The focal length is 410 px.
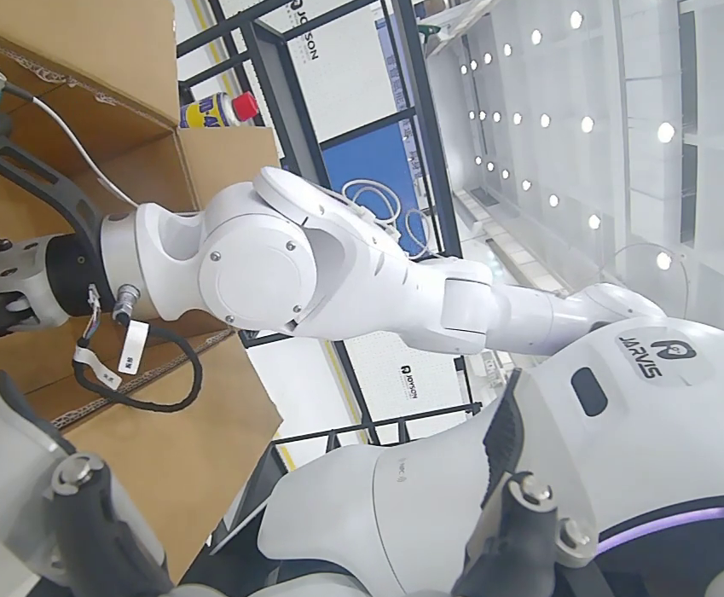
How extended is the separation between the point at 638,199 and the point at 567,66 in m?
1.764

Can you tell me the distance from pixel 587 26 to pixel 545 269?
2.765 meters

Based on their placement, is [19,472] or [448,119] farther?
[448,119]

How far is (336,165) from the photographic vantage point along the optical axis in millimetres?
3152

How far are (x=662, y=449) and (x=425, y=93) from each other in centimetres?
89.7

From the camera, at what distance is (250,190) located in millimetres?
273

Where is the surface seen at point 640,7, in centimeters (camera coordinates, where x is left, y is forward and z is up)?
(-274.5, 447.4, 287.5)

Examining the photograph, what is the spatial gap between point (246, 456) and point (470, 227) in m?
6.455

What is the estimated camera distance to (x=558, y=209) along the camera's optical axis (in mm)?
5967

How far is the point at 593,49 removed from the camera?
4904 millimetres

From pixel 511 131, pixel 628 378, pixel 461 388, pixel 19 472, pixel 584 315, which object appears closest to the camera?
pixel 19 472

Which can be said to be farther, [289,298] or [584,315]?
[584,315]

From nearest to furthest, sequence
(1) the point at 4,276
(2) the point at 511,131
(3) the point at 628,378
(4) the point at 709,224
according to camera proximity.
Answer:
(1) the point at 4,276
(3) the point at 628,378
(4) the point at 709,224
(2) the point at 511,131

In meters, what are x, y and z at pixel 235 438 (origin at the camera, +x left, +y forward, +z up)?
(0.117, 0.358, -0.130)

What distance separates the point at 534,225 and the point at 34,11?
6.646 meters

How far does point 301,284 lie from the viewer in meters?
0.254

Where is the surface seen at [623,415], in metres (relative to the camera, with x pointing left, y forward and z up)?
(-0.228, 0.366, -0.102)

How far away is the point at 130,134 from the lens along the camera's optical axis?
0.403 m

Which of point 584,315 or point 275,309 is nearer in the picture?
point 275,309

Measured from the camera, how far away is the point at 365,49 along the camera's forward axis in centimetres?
281.4

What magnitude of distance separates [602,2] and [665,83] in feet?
3.445

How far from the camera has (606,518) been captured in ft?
1.111

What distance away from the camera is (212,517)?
28.5cm
